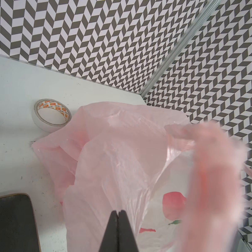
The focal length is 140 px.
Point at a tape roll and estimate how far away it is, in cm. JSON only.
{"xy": [51, 114], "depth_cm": 38.5}
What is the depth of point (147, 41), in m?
0.60
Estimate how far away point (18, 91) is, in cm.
37.1
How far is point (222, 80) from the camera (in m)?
0.59
